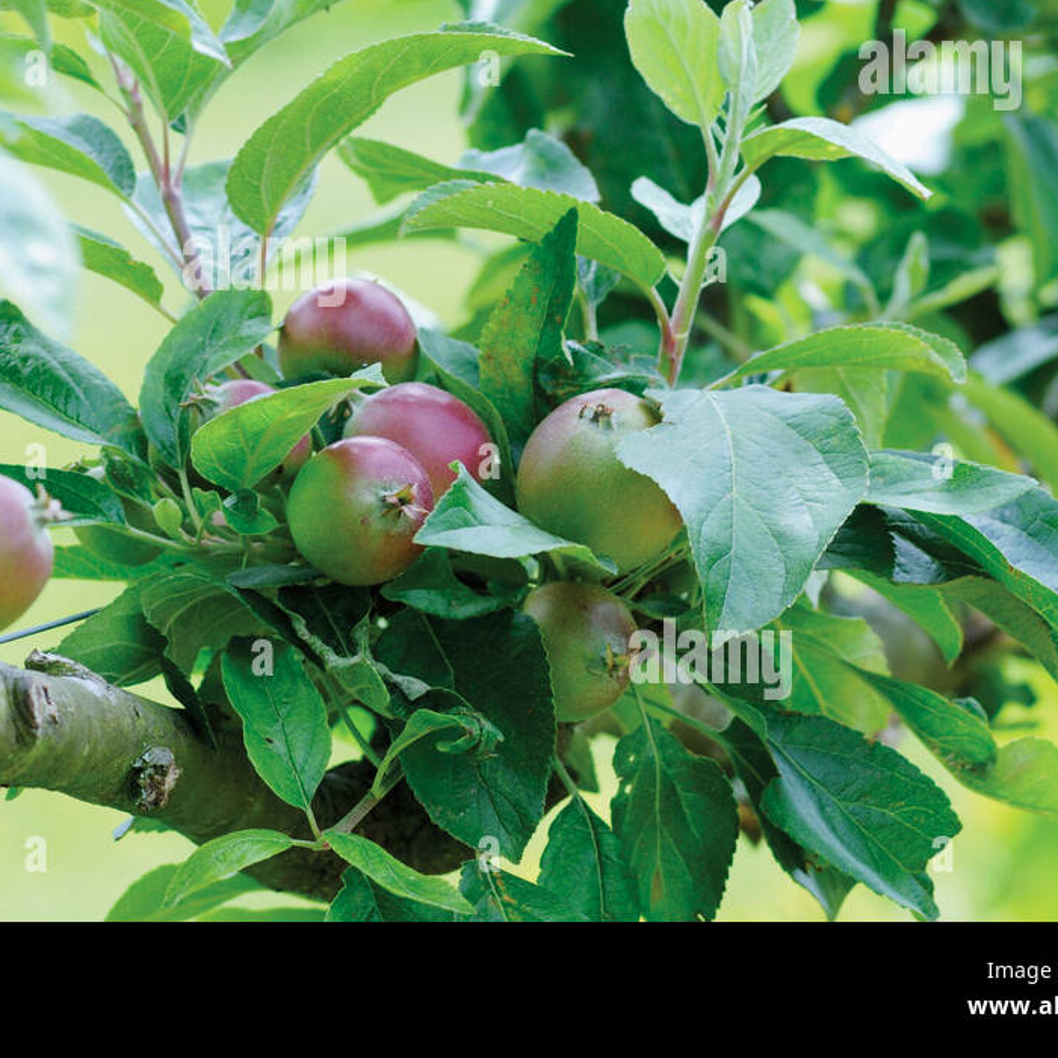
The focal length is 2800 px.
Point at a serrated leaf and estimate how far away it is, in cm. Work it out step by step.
Pixel: (348, 109)
Edge pixels: (230, 188), (485, 23)
Apparent span = √((485 - 230)² + (188 - 23)²) = 304 px
Physical span ≈ 7.6 cm
Distance from the camera = focal length · physical span / apparent span = 2800 · 7.6 / 304 = 70.0 cm
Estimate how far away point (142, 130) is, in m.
0.768
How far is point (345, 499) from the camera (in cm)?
64.8
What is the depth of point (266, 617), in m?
0.677
